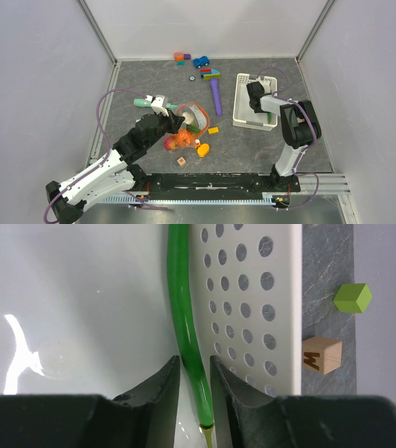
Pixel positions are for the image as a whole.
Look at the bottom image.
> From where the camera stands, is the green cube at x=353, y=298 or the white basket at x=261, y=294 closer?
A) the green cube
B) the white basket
B
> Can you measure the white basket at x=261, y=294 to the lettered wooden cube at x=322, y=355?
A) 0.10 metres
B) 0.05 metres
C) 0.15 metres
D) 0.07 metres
C
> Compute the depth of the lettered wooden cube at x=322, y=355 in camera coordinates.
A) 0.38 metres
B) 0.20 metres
B
